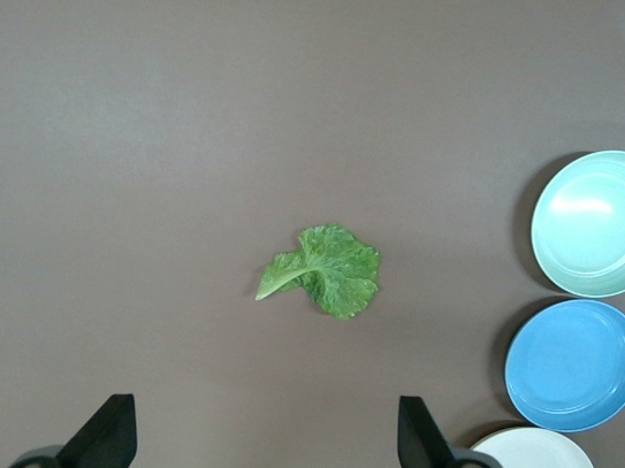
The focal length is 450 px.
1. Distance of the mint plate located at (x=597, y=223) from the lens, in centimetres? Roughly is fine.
About 63 cm.
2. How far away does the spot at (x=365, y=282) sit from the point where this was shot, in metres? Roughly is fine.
About 0.61 m.
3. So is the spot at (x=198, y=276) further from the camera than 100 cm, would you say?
No.
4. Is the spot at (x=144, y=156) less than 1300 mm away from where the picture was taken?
Yes.
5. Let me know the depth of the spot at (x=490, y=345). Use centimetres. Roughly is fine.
About 65 cm.
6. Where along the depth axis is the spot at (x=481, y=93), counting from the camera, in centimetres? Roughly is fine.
About 61 cm.
